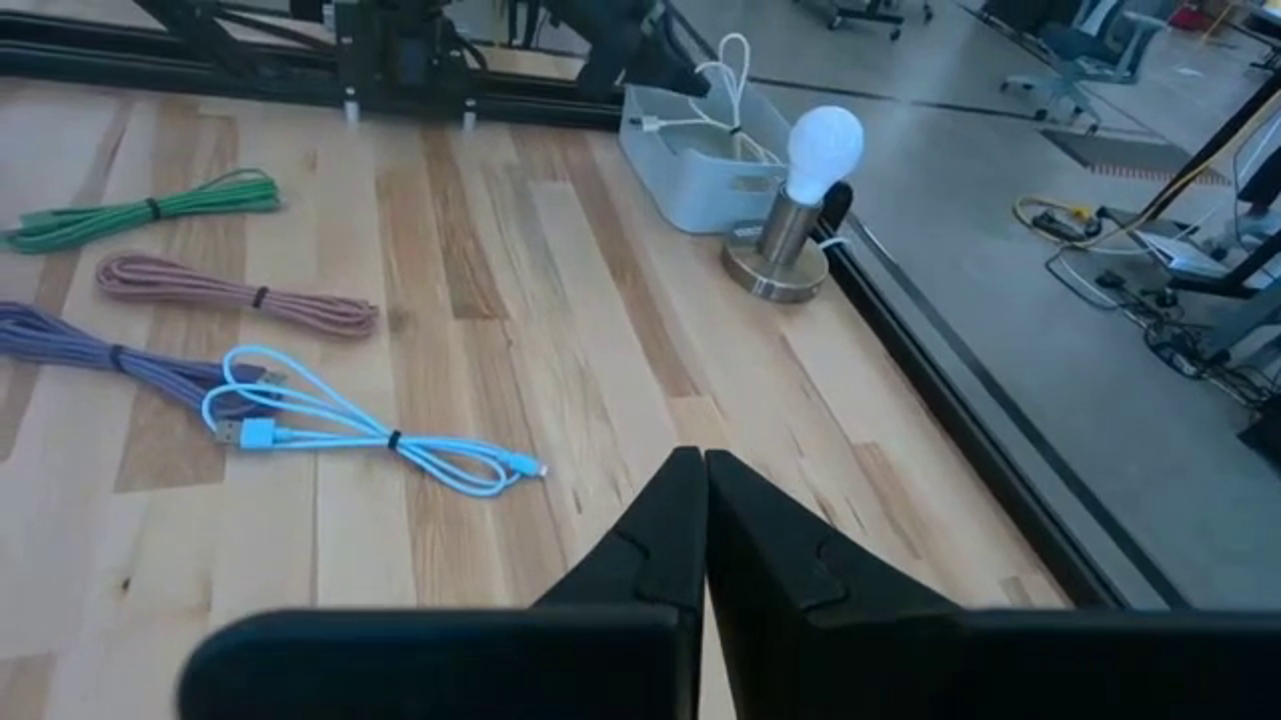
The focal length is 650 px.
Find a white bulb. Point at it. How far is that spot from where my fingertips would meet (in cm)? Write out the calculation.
Where the fingertips would meet: at (705, 475), depth: about 10.9 cm
White bulb: at (825, 141), depth: about 50.2 cm
Forward = object depth - fingertip depth = 50.2 - 10.9 = 39.3 cm
Right of the fingertips: about 13.1 cm
Down from the fingertips: about -19.1 cm
Straight-line distance = sqrt(forward^2 + right^2 + down^2) = sqrt(39.3^2 + 13.1^2 + (-19.1)^2) = 45.6 cm
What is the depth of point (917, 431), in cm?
50.7
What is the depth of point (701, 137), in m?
0.729
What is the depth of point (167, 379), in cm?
35.1
